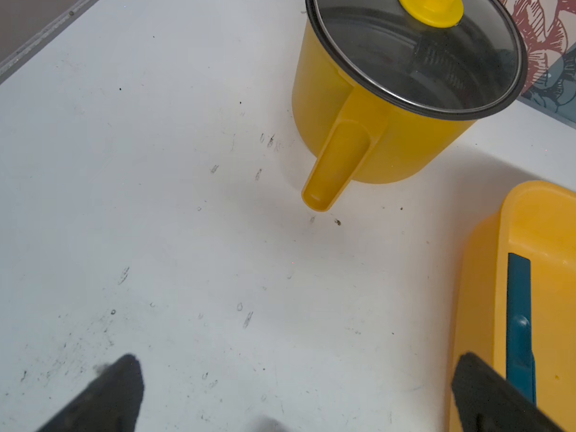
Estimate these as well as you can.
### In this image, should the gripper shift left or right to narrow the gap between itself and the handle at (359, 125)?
right

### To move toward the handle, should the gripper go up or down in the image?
up

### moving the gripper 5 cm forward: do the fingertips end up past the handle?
no

